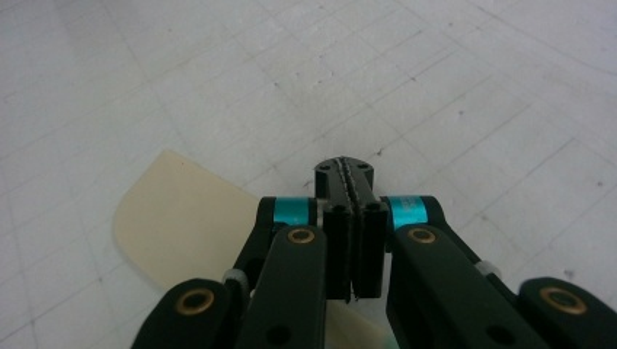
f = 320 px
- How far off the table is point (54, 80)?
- It's 0.0 centimetres up.
